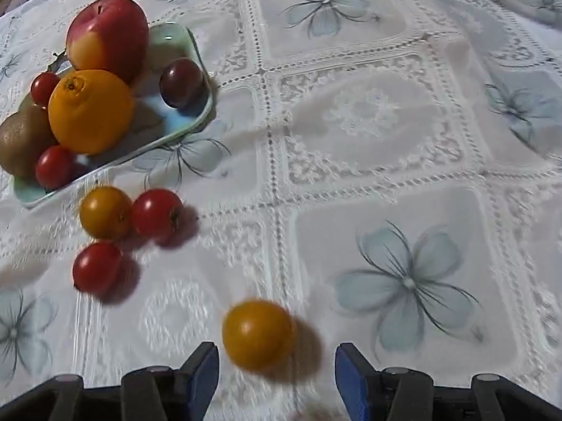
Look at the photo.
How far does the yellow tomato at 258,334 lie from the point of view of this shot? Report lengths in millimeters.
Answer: 195 mm.
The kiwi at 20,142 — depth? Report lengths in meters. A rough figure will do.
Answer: 0.28 m.
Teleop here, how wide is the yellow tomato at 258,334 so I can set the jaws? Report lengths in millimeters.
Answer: 37 mm.
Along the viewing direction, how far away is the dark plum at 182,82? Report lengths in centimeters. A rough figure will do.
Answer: 29 cm.
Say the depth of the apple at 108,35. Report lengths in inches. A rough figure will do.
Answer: 11 in.
